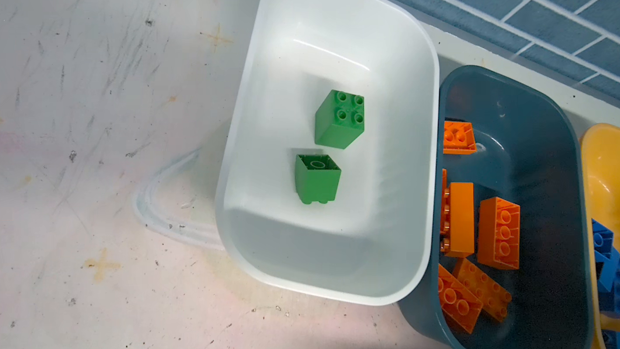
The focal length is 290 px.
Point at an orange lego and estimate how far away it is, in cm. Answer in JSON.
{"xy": [499, 214], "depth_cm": 30.4}
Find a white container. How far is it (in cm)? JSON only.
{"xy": [333, 37], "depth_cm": 29.4}
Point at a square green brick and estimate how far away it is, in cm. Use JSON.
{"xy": [339, 115], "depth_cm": 25.7}
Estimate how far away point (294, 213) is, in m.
0.271
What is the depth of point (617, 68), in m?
0.419
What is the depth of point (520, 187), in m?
0.331
